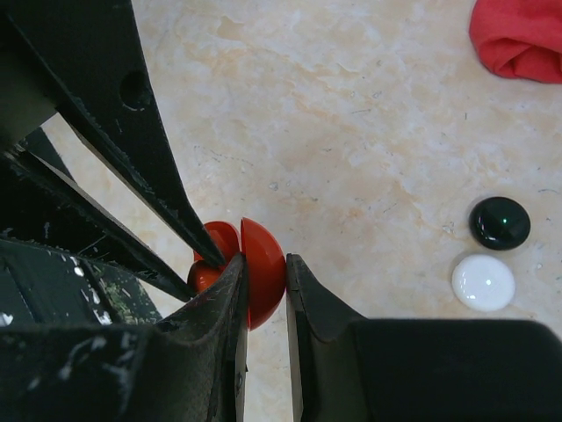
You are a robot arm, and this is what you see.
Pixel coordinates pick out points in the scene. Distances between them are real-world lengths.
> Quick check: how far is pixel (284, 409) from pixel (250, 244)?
About 22.7 centimeters.
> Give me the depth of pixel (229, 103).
About 37.6 centimeters.
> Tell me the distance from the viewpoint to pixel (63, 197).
About 7.5 centimeters.
